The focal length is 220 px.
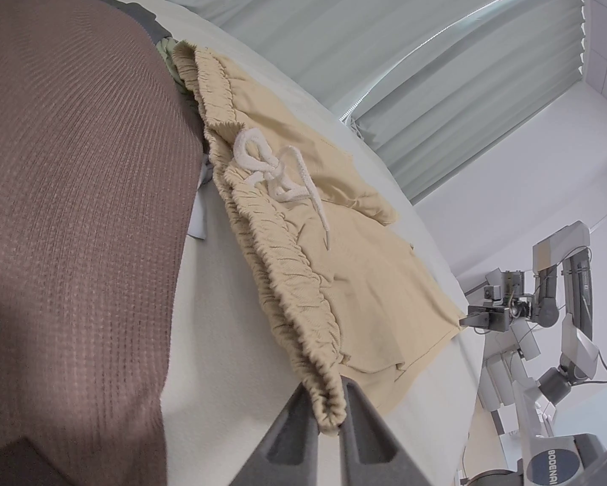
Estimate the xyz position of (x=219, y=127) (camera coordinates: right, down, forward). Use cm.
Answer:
(-5.8, -7.9, 13.8)

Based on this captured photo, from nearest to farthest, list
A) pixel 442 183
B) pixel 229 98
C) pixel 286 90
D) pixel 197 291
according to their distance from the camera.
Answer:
pixel 197 291 < pixel 229 98 < pixel 286 90 < pixel 442 183

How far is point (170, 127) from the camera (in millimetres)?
123

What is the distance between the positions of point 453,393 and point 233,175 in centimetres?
40.1

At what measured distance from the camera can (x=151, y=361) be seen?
0.064 metres

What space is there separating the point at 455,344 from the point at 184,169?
1.753ft

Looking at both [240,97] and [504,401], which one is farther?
[504,401]

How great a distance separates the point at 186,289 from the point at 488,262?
2610mm

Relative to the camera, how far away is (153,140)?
0.105 metres

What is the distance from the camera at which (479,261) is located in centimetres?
185.2

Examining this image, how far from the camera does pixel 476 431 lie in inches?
44.43

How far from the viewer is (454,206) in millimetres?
1944

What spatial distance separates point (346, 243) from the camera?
241 mm

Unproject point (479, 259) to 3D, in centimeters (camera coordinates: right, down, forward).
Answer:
(181.1, 13.1, 184.9)

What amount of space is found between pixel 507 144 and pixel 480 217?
2.740ft

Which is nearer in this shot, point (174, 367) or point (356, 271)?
point (174, 367)

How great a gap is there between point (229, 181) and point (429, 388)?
293 millimetres

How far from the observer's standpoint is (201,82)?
0.496 feet

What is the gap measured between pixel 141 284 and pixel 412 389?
0.247m

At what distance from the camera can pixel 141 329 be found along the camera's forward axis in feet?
0.214

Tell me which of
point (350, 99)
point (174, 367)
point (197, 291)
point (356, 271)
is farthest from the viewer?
point (350, 99)

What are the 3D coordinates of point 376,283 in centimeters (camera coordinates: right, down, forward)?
(8.2, 4.5, 23.5)
